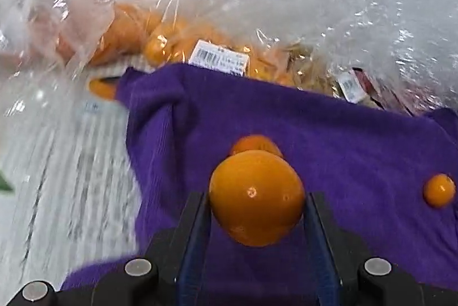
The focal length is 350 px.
- Suppose you trimmed away the right half of the picture. Would most of the purple towel at (370, 160) remain?
A: yes
B: no
- B
- If this photo were rotated 90 degrees clockwise, would the purple towel at (370, 160) end up nearer the top or bottom?
A: bottom
B: top
- A
